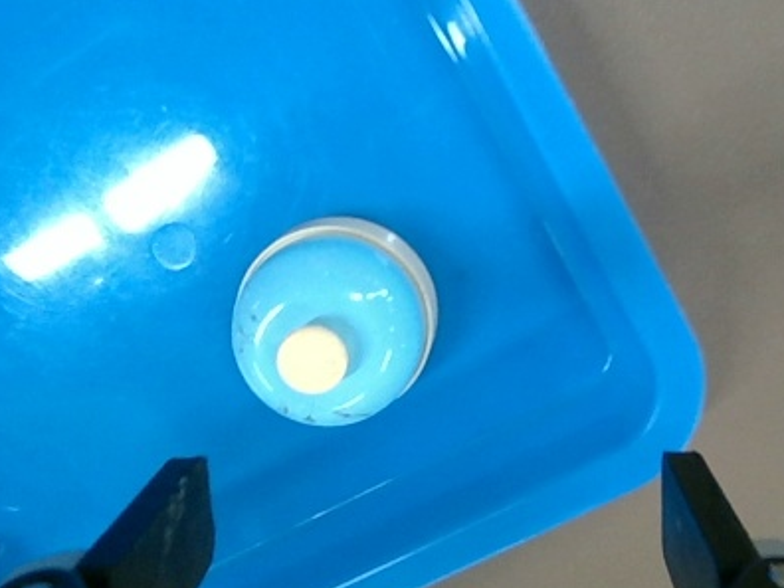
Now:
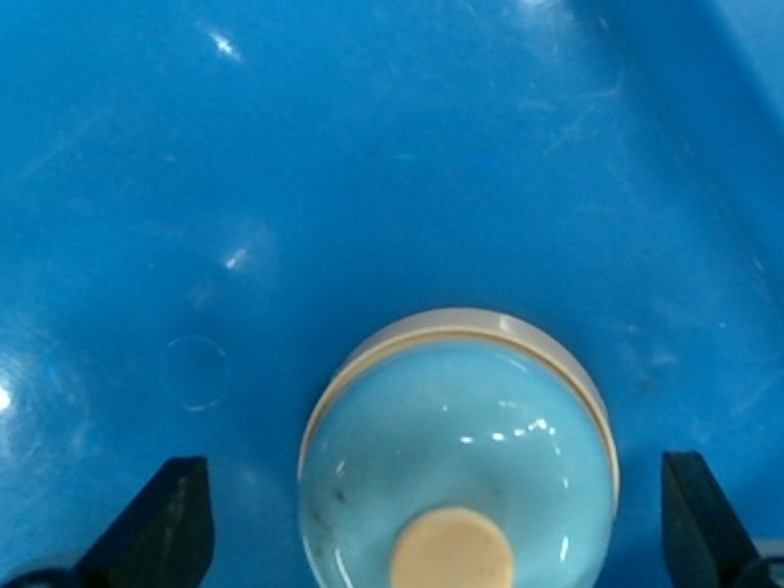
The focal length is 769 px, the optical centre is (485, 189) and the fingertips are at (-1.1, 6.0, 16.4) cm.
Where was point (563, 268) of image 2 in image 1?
[416, 197]
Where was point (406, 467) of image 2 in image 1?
[293, 305]
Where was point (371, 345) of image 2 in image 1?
[290, 233]
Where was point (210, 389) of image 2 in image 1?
[185, 256]
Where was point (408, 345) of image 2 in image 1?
[308, 235]
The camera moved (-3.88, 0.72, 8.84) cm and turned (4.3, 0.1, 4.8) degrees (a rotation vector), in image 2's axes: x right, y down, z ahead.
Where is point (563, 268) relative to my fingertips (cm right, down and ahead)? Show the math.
In image 1: (416, 197)
Lens distortion: small
With the camera's turn undone = (416, 197) rotated by (-4.3, -0.1, -4.8) degrees = (418, 261)
Shift in x = 418 - 563 = -145 px
Pixels from centre = 418 - 485 = -67 px
Depth = (focal length · move right - pixels from centre · move ahead) / shift = (769 · (-3.88) - (-67) · 8.84) / (-145) = (-2983.72 - (-592.28)) / (-145) = -2391.44 / (-145) = 16.5 cm
Right of the camera = (x - centre x) · depth / focal length = (563 - 485) · 16.5 / 769 = 1.7 cm
Down from the camera = (y - centre y) · depth / focal length = (268 - 189) · 16.5 / 769 = 1.7 cm
From the fingertips = (right, down, depth) - fingertips = (1.7, 1.7, 16.5) - (-1.1, 6.0, 16.4) = (2.8, -4.3, 0.1) cm
Between the fingers? no
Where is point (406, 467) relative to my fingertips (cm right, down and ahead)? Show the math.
In image 1: (293, 305)
Lens distortion: small
With the camera's turn undone = (293, 305) rotated by (-4.3, -0.1, -4.8) degrees = (302, 381)
Shift in x = 302 - 406 = -104 px
Pixels from centre = 302 - 485 = -183 px
Depth = (focal length · move right - pixels from centre · move ahead) / shift = (769 · (-3.88) - (-183) · 8.84) / (-104) = (-2983.72 - (-1617.72)) / (-104) = -1366 / (-104) = 13.1 cm
Right of the camera = (x - centre x) · depth / focal length = (406 - 485) · 13.1 / 769 = -1.3 cm
Down from the camera = (y - centre y) · depth / focal length = (467 - 189) · 13.1 / 769 = 4.7 cm
From the fingertips = (right, down, depth) - fingertips = (-1.3, 4.7, 13.1) - (-1.1, 6.0, 16.4) = (-0.2, -1.3, -3.3) cm
Between the fingers? maybe
